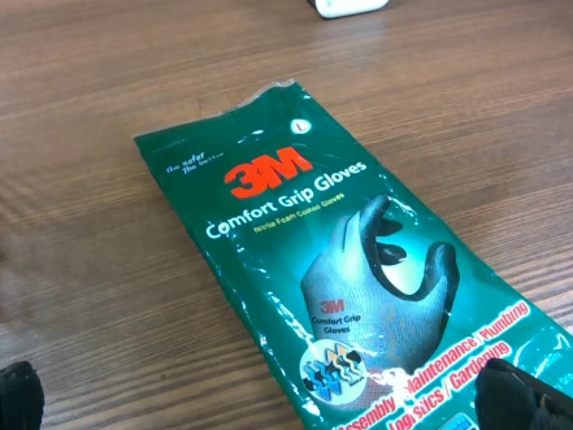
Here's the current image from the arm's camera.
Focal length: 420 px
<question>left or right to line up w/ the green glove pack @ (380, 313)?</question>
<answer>right</answer>
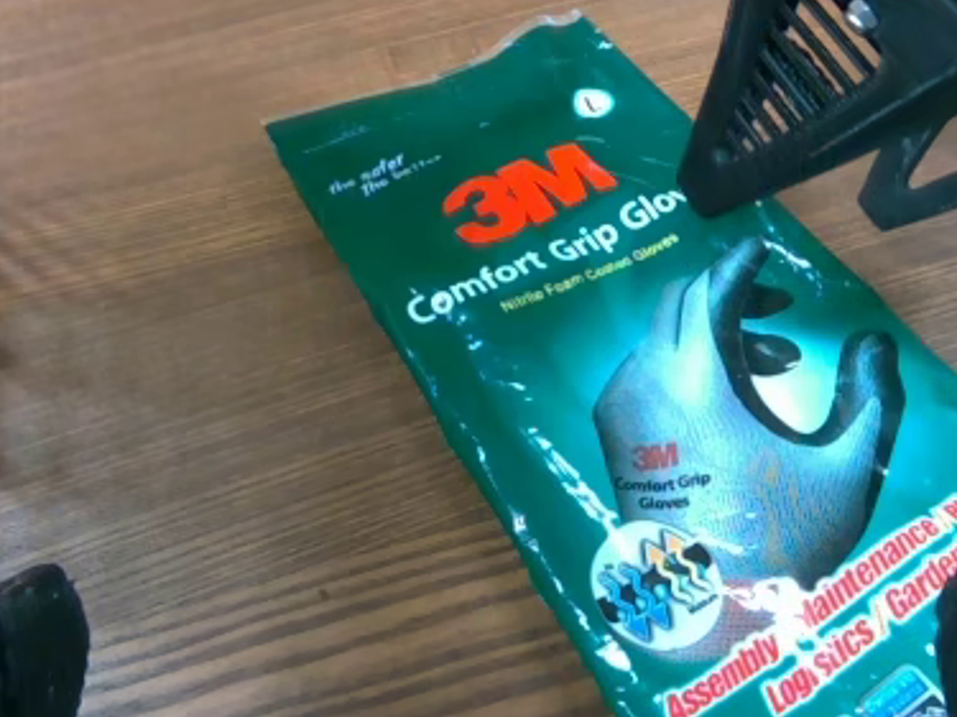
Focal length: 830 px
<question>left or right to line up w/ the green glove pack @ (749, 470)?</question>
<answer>right</answer>
